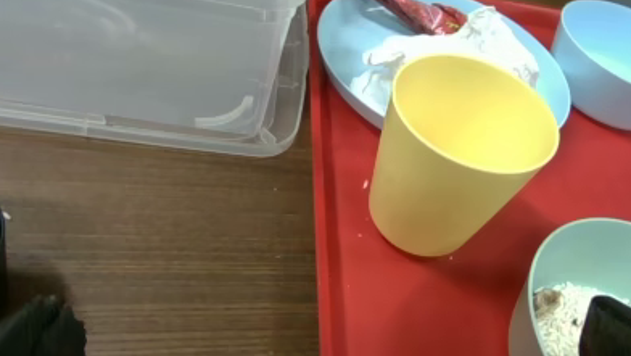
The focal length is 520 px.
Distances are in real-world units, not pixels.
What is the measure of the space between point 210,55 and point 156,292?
0.364 feet

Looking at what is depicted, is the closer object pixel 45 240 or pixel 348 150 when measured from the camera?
pixel 45 240

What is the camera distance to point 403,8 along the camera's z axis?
38.7 cm

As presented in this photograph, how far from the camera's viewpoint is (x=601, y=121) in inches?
14.54

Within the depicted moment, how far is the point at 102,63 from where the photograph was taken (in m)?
0.256

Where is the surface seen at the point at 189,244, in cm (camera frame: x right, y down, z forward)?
(-6.0, 3.1, 25.4)

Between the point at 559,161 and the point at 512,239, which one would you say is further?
the point at 559,161

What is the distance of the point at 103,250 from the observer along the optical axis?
244mm

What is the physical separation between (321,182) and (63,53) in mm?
142

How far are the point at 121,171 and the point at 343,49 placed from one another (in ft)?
0.576

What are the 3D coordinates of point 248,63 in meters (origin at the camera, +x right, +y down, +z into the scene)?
(-0.032, -0.056, 0.253)

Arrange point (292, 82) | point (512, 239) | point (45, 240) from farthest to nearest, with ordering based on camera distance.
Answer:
point (292, 82) > point (512, 239) > point (45, 240)

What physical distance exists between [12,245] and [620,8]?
44.8 cm

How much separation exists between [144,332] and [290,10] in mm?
150

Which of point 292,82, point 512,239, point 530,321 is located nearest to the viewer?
point 530,321

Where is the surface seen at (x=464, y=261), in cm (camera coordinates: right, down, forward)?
(7.8, 4.3, 27.4)

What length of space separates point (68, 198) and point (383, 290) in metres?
0.159

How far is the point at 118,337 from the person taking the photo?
0.221m

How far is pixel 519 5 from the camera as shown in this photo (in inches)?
17.35

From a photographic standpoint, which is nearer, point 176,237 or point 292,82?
point 176,237

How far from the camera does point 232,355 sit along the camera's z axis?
225mm

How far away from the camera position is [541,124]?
0.749 feet

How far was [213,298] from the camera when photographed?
239mm
